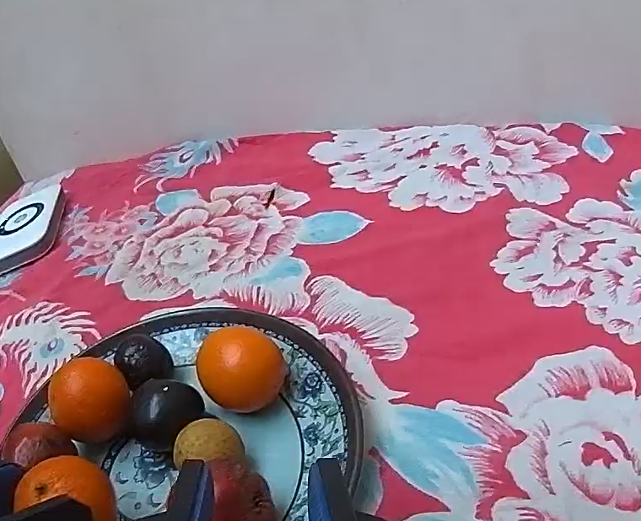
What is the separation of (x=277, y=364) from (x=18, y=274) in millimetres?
239

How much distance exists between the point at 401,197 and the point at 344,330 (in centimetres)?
10.8

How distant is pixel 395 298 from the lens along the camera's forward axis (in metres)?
0.23

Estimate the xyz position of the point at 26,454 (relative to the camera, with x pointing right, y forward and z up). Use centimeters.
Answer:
(-10.2, 15.1, -6.5)

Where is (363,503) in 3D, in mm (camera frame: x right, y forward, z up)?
(15, 152, -76)

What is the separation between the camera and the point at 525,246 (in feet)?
0.80

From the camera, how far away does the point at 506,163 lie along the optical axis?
31.2 centimetres

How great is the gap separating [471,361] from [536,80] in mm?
236

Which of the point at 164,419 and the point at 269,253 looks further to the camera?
the point at 269,253

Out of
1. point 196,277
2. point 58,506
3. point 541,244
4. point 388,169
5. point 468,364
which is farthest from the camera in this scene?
point 388,169

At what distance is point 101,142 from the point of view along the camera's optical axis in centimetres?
41.2

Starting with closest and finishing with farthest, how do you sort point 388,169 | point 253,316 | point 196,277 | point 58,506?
1. point 58,506
2. point 253,316
3. point 196,277
4. point 388,169

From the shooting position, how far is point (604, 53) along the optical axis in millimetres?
306

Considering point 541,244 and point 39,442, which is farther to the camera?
point 541,244

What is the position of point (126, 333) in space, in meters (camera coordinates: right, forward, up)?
(-0.088, 0.222, -0.032)

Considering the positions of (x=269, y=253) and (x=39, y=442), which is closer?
(x=39, y=442)

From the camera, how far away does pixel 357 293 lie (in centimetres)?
23.7

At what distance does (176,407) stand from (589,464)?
0.14 metres

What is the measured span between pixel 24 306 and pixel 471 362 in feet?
0.84

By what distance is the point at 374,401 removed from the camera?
18.6 cm

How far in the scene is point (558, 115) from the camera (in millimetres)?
341

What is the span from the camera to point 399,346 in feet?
0.68

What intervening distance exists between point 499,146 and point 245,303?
8.09 inches
